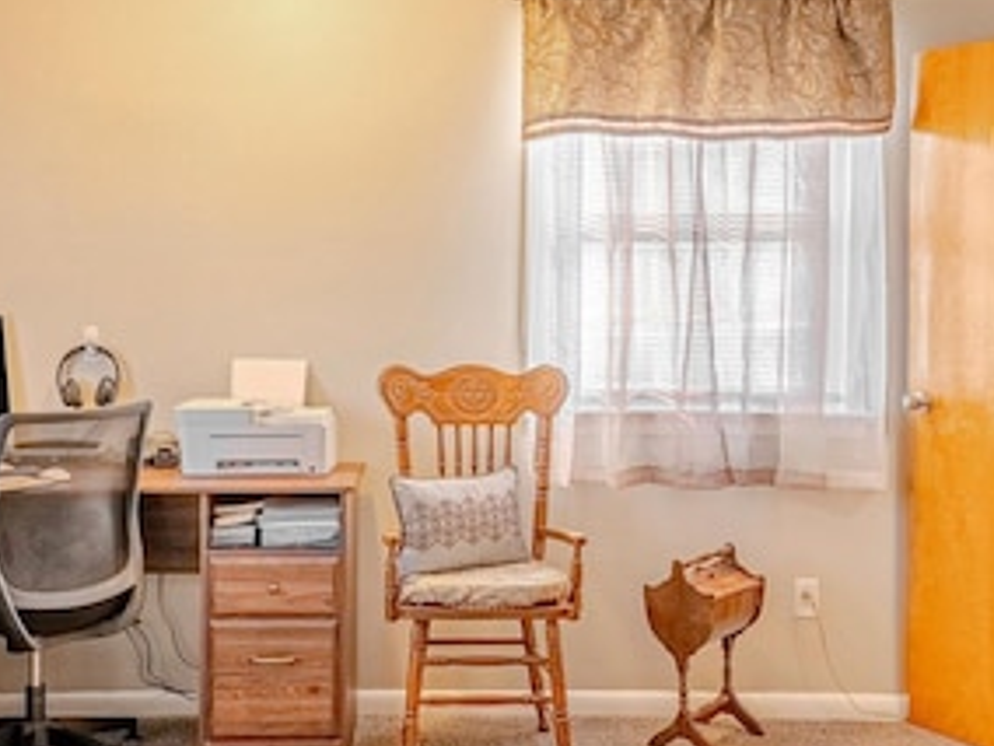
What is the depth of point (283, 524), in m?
4.117
